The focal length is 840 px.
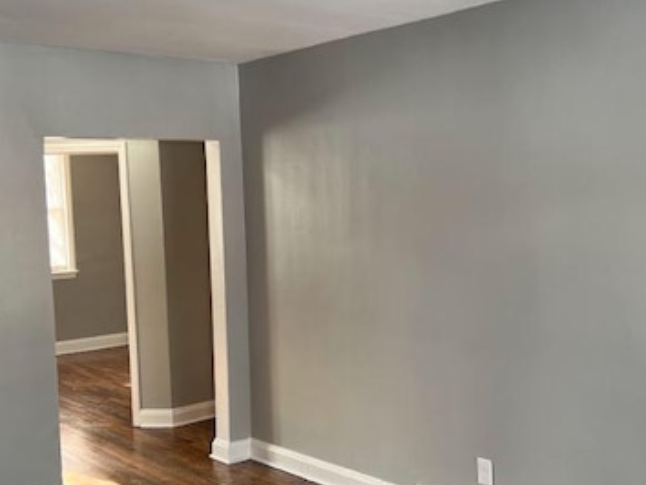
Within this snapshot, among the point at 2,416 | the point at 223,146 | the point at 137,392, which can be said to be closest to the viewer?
the point at 2,416

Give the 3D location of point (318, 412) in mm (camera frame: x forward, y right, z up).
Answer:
(4708, -25, -964)

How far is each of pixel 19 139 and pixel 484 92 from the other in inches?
90.9

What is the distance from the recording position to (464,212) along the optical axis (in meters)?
3.80

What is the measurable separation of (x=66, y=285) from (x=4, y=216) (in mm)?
4834

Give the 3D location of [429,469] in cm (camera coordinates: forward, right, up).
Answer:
(406, 52, -111)

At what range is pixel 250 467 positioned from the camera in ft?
16.4

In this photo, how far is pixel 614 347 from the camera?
326 cm

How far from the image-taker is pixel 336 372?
4.57m

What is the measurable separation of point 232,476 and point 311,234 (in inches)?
58.7

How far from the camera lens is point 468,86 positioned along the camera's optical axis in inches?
148

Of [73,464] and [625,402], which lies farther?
[73,464]

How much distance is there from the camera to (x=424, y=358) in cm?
404

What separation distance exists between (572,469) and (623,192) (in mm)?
1167

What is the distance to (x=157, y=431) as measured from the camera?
19.1 feet

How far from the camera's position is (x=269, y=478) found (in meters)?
4.79

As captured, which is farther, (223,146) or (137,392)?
(137,392)

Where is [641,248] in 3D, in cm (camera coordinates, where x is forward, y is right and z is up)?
(315, 120, -2)

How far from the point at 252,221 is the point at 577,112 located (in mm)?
2275

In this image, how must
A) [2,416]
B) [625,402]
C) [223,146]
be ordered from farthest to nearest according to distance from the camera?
[223,146], [2,416], [625,402]

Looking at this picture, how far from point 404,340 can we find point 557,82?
4.78 ft

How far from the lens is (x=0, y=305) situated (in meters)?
4.23

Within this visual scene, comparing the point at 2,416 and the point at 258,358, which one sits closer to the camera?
the point at 2,416
